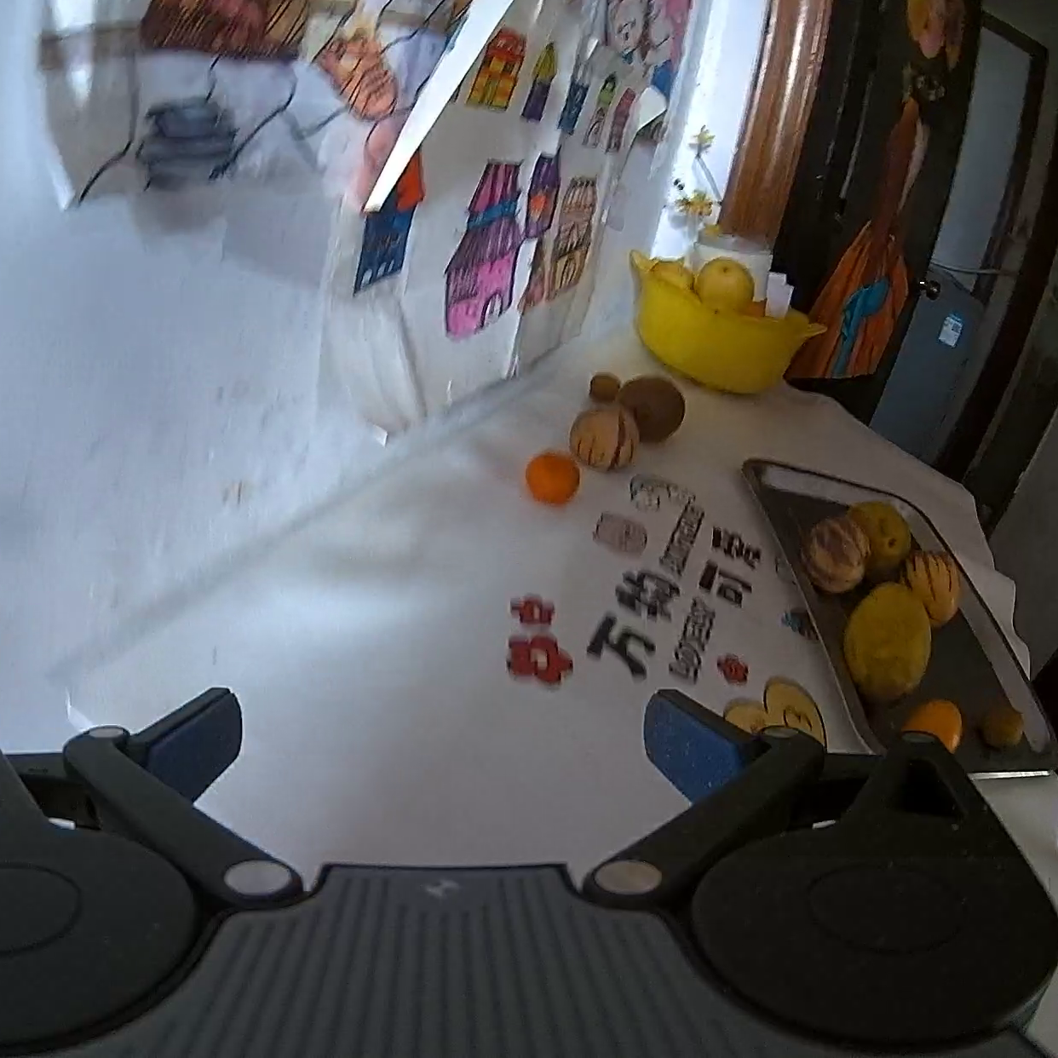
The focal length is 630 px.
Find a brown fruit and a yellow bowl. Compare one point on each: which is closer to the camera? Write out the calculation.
Brown fruit: at (652, 409), depth: about 45.9 cm
Yellow bowl: at (719, 339), depth: about 54.9 cm
Comparison: 45.9 < 54.9
Closer: brown fruit
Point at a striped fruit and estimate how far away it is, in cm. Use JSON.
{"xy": [604, 439], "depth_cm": 41.6}
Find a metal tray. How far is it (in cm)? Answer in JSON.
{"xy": [774, 484], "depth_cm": 46.4}
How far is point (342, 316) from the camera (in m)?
0.28
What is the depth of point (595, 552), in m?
0.36
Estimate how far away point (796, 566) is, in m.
0.36
